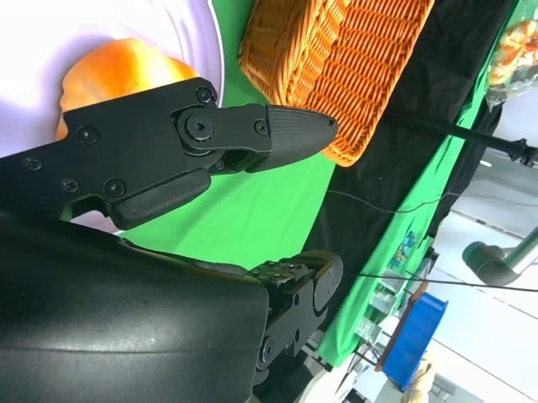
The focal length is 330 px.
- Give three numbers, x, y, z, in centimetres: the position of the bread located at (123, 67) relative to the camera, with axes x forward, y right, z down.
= (16.6, -7.7, -6.9)
